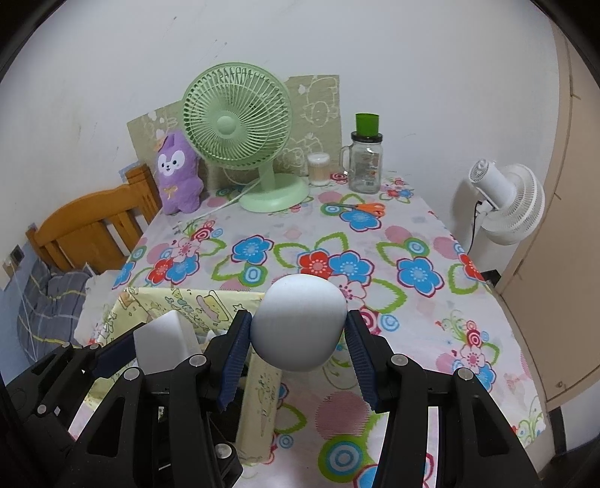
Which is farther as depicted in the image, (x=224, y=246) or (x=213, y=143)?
(x=224, y=246)

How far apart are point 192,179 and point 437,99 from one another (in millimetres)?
717

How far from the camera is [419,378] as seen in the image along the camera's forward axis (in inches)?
2.48

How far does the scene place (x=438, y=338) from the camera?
24.5 cm

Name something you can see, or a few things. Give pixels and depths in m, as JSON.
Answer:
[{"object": "white egg-shaped ball", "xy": [299, 326], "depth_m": 0.109}, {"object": "flowered cloth", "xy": [412, 270], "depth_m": 0.332}]

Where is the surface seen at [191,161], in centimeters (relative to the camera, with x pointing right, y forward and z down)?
(-26.3, 49.4, -23.6)

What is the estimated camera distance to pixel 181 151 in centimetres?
47.7

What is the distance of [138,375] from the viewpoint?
0.061m

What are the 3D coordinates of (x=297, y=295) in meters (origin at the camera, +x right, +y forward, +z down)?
(0.000, 0.118, 0.020)

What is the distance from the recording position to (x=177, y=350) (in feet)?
0.361

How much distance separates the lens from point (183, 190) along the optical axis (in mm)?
506

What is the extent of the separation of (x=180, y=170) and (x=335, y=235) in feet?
1.317

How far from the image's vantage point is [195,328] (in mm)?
254

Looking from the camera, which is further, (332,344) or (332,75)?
(332,75)

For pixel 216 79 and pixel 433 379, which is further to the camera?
pixel 216 79

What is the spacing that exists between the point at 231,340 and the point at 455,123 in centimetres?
79.7

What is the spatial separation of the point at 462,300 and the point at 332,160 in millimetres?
483

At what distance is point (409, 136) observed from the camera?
1.798 feet
